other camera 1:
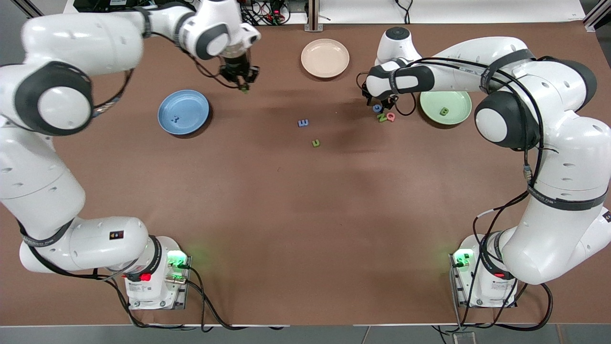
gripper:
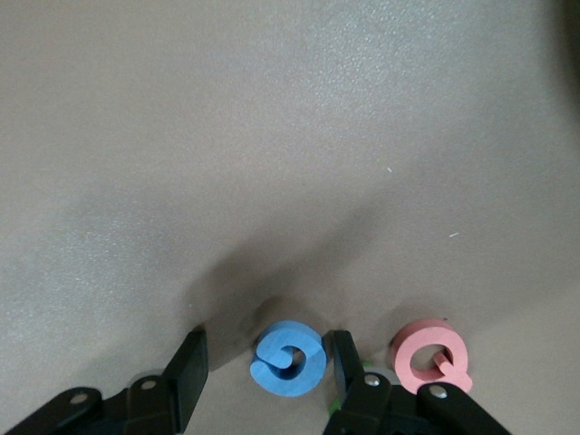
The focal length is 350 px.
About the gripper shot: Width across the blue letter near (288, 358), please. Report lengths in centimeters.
3.1 cm wide.
